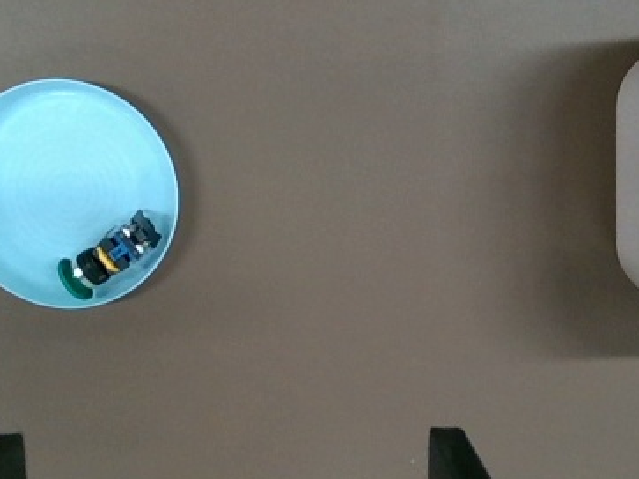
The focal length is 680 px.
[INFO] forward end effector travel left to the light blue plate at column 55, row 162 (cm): 39.1
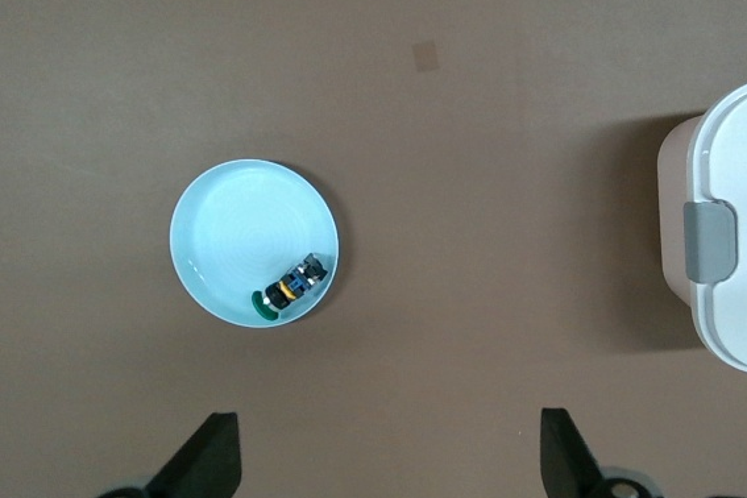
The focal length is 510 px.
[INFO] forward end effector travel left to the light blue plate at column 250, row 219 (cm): 40.1
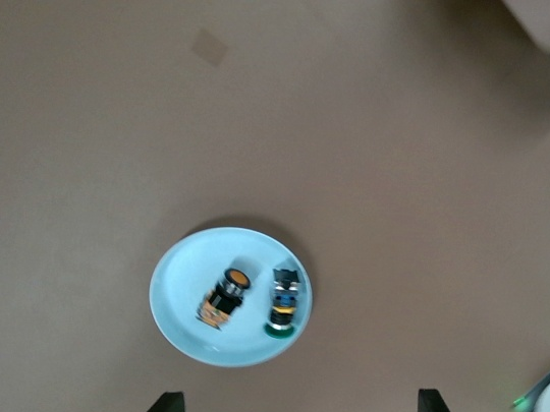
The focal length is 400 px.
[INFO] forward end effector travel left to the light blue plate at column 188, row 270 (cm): 29.7
